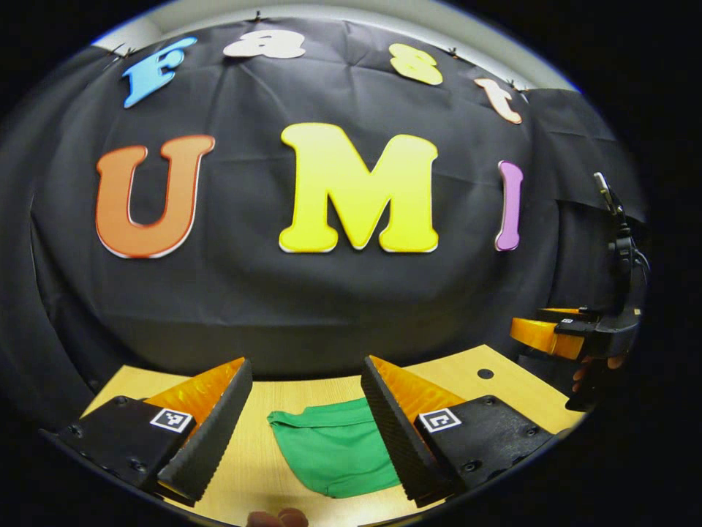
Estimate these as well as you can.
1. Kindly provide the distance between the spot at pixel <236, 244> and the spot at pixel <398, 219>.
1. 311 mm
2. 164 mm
1. 311 mm
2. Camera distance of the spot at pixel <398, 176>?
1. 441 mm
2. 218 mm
1. 441 mm
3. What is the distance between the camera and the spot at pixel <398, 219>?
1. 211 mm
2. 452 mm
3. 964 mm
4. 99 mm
2. 452 mm
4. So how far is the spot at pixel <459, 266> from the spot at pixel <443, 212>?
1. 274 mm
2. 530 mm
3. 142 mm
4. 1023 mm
3. 142 mm
